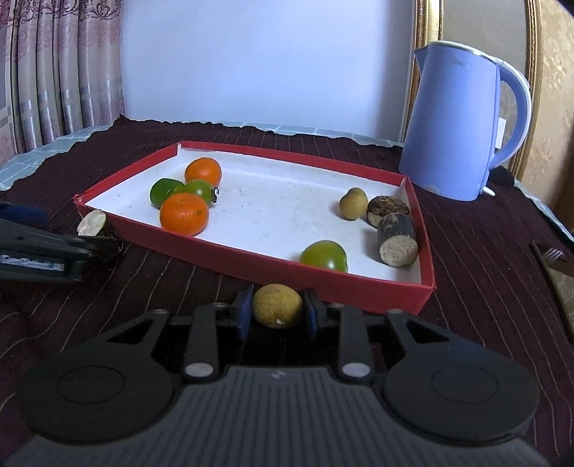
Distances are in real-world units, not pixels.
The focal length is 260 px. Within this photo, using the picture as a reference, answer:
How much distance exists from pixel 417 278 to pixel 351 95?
0.75 m

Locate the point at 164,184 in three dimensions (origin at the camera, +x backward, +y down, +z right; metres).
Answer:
(-0.256, -0.045, -0.116)

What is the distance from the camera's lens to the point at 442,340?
64 mm

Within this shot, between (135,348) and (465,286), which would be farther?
(465,286)

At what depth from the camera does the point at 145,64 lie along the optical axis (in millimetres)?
919

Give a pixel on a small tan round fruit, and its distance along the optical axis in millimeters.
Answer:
(276, 305), 129 millimeters

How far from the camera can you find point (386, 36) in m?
0.61

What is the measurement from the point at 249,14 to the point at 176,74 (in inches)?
15.33

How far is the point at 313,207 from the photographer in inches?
11.11

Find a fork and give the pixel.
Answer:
[554, 255]

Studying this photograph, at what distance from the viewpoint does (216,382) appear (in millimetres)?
52

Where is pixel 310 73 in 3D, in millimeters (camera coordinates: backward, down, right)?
(-760, -499, 108)

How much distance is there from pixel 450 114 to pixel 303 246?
0.29m

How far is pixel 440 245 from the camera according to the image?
0.23 metres

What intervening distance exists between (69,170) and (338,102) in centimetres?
76.9

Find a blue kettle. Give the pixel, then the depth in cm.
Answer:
[456, 126], 29.9 cm

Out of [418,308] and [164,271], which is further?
[164,271]

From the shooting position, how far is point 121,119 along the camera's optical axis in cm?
69.5

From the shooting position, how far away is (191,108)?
0.97 m

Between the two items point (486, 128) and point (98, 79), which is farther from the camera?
point (98, 79)
